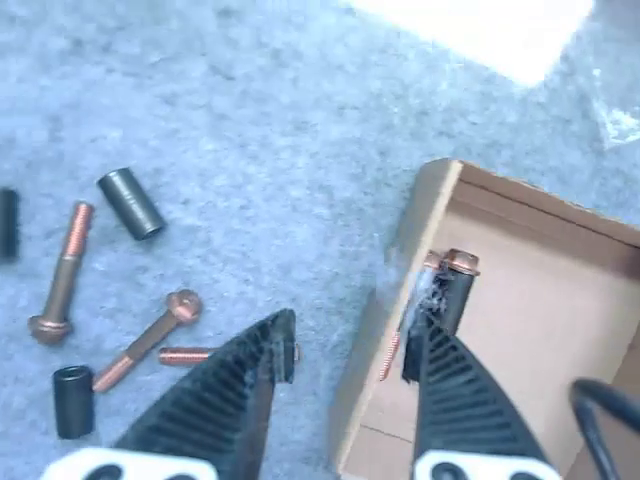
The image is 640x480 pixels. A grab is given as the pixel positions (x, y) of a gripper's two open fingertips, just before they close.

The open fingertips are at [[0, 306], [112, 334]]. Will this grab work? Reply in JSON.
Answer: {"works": true}

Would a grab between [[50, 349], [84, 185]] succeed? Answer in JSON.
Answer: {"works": true}

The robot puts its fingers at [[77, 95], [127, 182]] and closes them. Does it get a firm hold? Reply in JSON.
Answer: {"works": false, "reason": "finger_hits_object"}

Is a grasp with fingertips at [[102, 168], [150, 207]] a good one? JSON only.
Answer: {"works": false, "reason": "finger_hits_object"}

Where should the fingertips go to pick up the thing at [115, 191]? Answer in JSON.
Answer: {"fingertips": [[104, 224], [170, 184]]}

